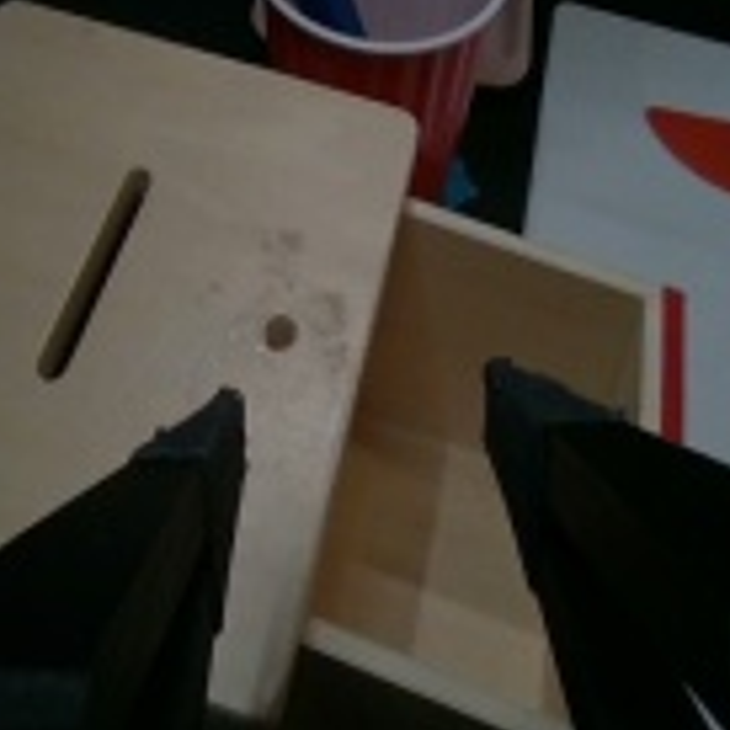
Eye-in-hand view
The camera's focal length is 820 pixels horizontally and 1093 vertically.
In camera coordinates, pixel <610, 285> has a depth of 22.8 cm.
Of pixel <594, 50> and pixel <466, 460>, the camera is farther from pixel <594, 50>.
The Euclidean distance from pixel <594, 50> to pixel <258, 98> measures 22.8 cm.
